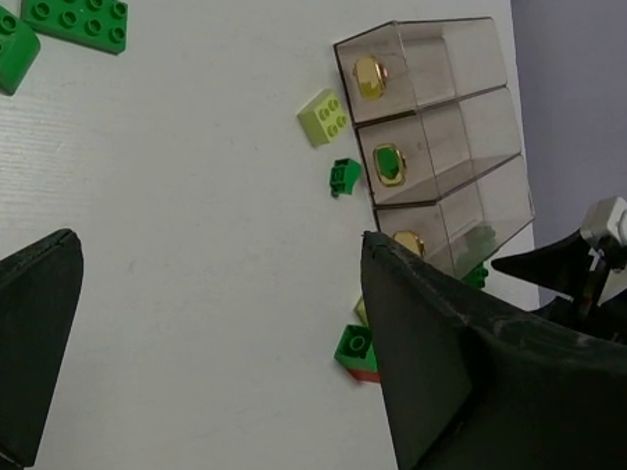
Would translating the small green brick at (x=59, y=9) in the image's +x direction increase its horizontal distance from the gripper?
A: Yes
B: No
B
moving the gripper 30 cm forward: do the fingertips end up short of the small green brick at (x=59, y=9)?
A: No
B: Yes
A
